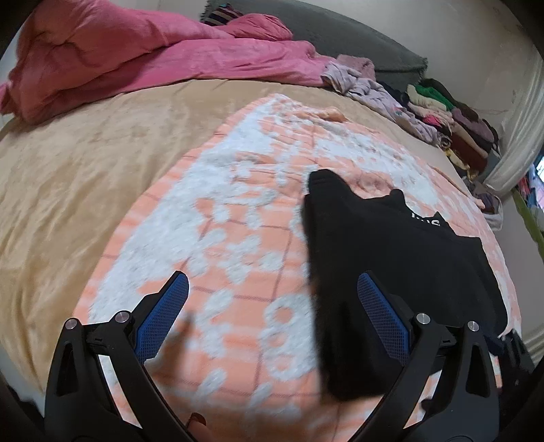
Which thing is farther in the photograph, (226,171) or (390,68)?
(390,68)

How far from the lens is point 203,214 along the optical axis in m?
0.197

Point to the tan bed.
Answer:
(68,163)

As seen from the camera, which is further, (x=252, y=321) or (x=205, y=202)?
(x=205, y=202)

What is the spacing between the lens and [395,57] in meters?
1.246

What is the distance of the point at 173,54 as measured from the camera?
0.440m

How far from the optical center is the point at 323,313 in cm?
15.9

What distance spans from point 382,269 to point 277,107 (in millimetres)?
389

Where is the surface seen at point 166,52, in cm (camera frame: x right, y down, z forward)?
(-31.6, -49.3, 42.4)

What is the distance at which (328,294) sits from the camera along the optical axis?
0.147 m

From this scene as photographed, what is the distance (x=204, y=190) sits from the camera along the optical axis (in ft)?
0.700

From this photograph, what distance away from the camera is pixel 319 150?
336 millimetres

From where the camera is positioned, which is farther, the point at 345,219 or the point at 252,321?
the point at 345,219

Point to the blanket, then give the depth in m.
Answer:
(217,258), 0.174 m

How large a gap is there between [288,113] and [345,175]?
0.208 metres

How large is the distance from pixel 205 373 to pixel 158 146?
10.57 inches

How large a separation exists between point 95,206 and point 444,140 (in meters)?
1.927

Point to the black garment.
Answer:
(401, 258)

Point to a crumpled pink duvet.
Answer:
[135,51]

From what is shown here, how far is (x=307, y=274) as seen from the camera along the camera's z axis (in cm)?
18.0

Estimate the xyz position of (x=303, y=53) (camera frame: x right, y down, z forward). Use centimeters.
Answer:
(15.1, -77.3, 76.7)
